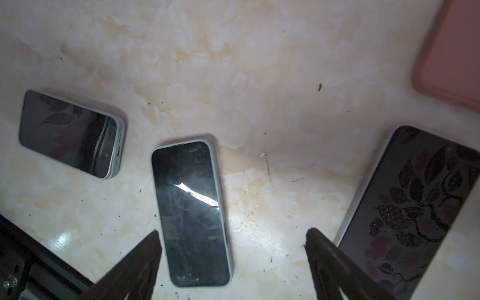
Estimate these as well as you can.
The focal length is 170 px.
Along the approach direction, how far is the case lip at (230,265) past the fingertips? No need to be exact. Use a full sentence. The gripper's remaining advance to be level with the case lip at (230,265) is 4 centimeters.
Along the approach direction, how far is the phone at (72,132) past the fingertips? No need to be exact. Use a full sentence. The gripper's remaining advance to be level with the phone at (72,132) is 13 centimeters.
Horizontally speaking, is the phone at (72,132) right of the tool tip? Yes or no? No
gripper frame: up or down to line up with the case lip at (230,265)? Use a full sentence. For pointing at the case lip at (230,265), the required vertical shift in the gripper's own frame is down.
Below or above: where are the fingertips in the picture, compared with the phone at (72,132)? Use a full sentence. The fingertips appear below the phone at (72,132) in the picture.
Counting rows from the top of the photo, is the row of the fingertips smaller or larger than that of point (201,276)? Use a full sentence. The row number is smaller for the fingertips.
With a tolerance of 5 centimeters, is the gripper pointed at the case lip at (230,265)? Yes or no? No
